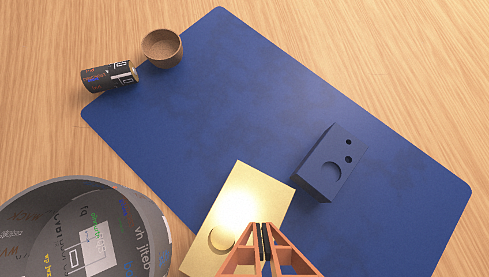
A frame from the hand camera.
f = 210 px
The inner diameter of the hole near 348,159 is 0.7 centimetres.
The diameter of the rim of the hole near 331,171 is 2.0 centimetres.
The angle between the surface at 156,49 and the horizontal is 0 deg.
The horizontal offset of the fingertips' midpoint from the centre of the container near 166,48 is 21.8 centimetres.
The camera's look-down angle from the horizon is 71 deg.
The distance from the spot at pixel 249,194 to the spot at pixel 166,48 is 20.6 centimetres.
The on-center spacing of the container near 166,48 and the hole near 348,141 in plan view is 23.5 centimetres.
